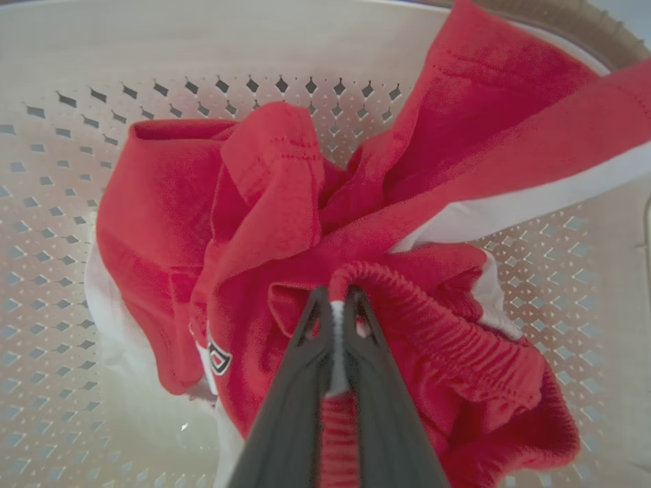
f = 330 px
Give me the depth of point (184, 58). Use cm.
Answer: 16.3 centimetres
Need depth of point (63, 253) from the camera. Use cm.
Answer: 20.9 centimetres
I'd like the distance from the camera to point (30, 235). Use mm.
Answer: 187 millimetres
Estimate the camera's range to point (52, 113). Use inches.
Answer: 6.9 inches
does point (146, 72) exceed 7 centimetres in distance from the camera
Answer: Yes
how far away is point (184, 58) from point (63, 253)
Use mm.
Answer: 141 millimetres
